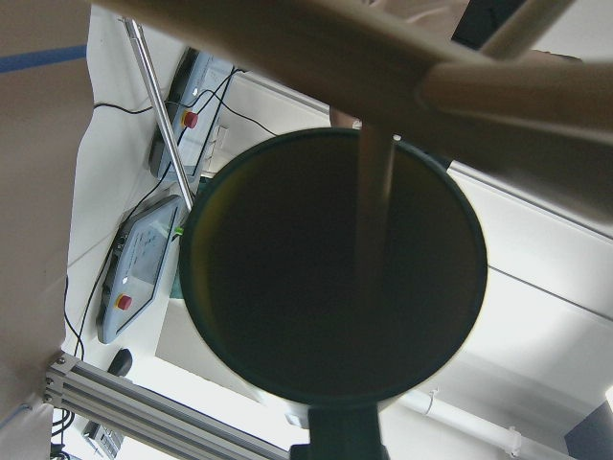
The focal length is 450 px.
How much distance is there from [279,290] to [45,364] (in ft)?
1.530

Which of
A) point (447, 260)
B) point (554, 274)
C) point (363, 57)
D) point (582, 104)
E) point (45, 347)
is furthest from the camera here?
point (554, 274)

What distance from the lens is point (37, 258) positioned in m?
0.413

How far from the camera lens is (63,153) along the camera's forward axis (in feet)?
1.257

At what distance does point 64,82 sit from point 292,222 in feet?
0.939

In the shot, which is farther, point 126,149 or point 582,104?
point 126,149

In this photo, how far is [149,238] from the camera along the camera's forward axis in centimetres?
92.5

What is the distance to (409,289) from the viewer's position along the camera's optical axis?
147 millimetres

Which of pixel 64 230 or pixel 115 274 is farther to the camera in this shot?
pixel 115 274

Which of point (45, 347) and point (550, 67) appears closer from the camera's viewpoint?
point (550, 67)

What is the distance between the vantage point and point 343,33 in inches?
3.91

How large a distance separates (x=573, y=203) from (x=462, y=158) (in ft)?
0.094

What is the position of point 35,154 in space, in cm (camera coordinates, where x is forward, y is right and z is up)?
(34.9, -21.3, 6.1)

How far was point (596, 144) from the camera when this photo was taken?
9.5 centimetres

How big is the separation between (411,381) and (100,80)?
606 mm

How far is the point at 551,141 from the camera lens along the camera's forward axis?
9.7 centimetres

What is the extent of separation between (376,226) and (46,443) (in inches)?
27.07

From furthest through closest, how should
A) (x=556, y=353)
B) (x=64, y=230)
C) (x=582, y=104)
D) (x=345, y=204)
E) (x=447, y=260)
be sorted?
(x=556, y=353), (x=64, y=230), (x=345, y=204), (x=447, y=260), (x=582, y=104)

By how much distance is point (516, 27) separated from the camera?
0.114 meters

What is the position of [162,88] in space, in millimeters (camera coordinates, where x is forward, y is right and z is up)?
(756, -245, 244)

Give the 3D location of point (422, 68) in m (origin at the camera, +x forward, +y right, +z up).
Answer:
(0.100, 0.026, 0.037)

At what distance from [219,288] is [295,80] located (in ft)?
0.213

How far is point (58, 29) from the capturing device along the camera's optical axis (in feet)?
1.033
